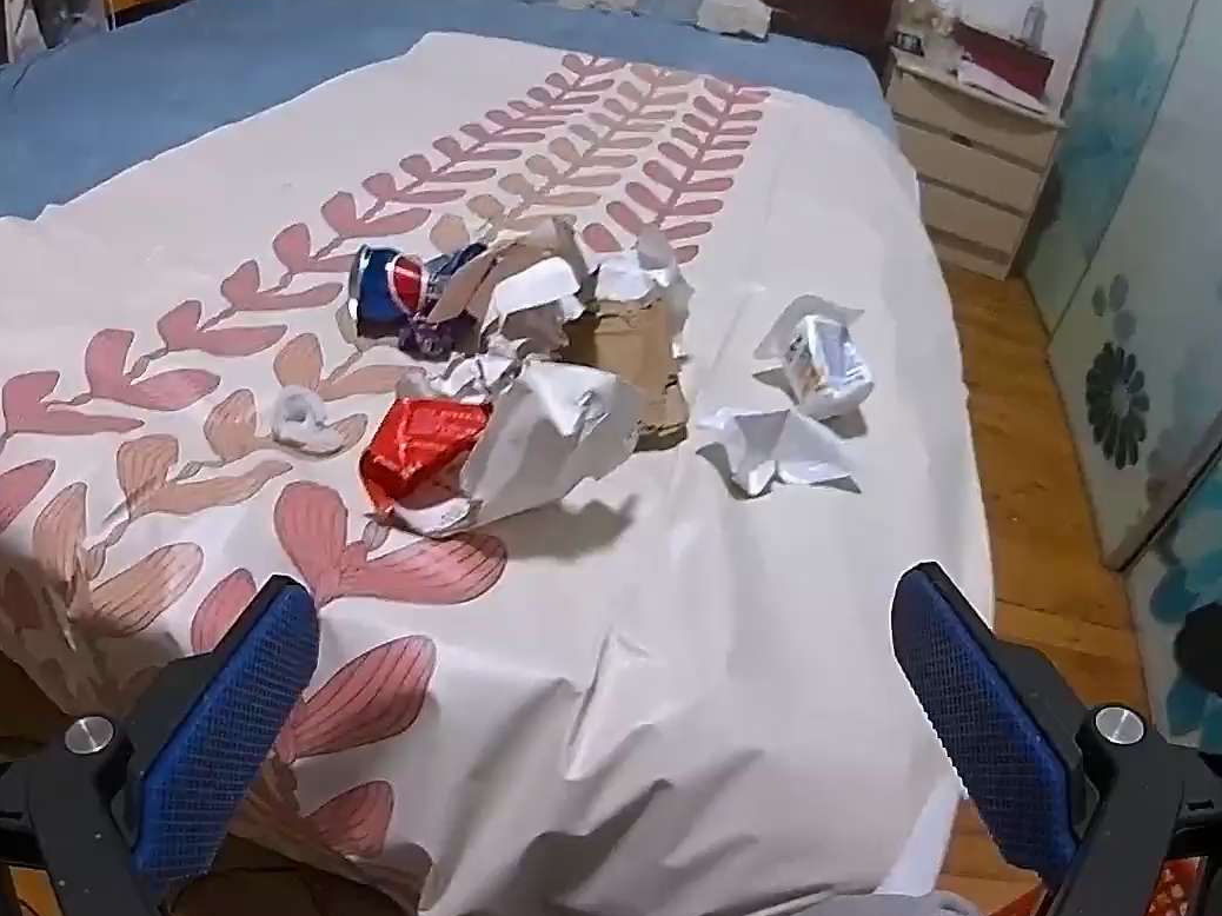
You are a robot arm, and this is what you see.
Cutting the photo along a vertical line between the red wrapper at column 422, row 436 and the small white packet at column 827, row 378, which half, right or left, would the red wrapper at column 422, row 436 end up in?
Answer:
left
A vertical line starts at the photo's centre and slides sideways. To cross the red wrapper at column 422, row 436 before reaching a side edge, which way should it slide, right or left?
Answer:
left
